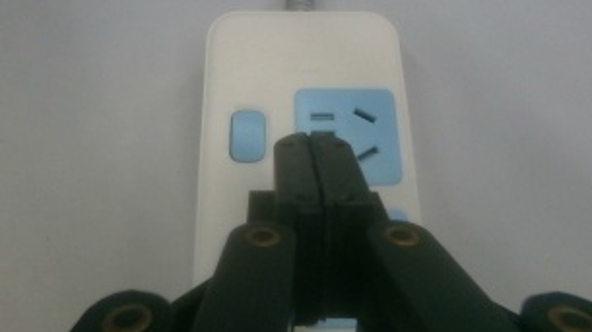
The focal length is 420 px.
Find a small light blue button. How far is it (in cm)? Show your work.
Position in the image: (247, 138)
Edge pixels: (247, 111), (247, 162)
Apparent span = 162 - 111 = 51 px
Real span ≈ 1.8 cm
Distance = focal length · real span / apparent span = 420 · 1.8 / 51 = 14.8 cm
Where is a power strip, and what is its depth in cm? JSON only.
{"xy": [303, 66], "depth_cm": 15.1}
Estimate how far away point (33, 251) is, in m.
0.156
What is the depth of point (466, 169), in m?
0.170
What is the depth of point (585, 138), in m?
0.176
